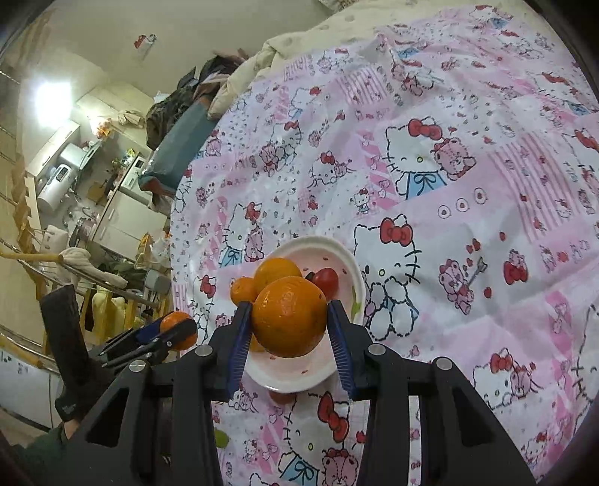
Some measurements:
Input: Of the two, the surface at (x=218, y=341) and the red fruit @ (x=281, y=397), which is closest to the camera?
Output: the surface at (x=218, y=341)
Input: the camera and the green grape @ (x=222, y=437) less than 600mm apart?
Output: yes
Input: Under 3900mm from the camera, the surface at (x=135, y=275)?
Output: yes
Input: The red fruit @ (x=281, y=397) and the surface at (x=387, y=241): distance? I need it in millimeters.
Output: 224mm
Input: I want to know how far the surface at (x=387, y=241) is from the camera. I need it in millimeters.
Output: 234mm
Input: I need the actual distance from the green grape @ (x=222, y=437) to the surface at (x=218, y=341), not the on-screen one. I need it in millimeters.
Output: 299mm
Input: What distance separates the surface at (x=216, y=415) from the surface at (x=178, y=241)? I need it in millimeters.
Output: 403mm
